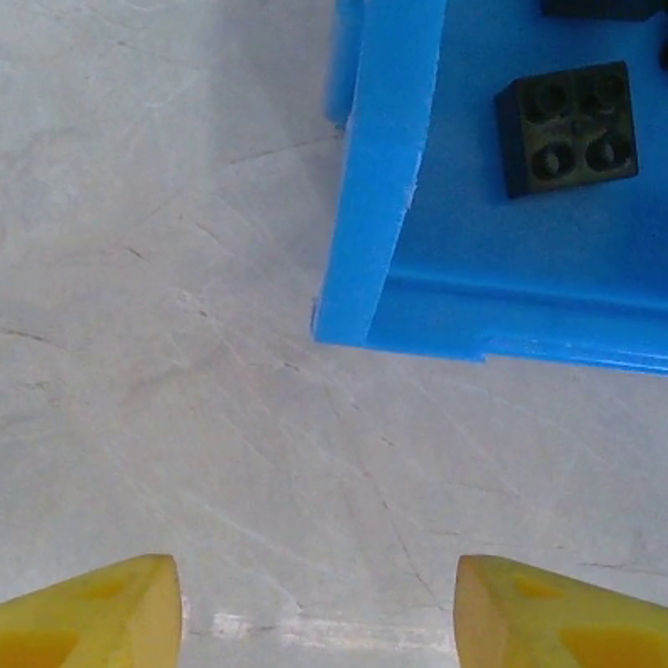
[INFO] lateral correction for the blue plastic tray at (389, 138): Right.
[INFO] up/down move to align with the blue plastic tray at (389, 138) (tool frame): Up: 5.7 centimeters.
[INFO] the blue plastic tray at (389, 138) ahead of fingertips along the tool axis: 3.1 centimeters.
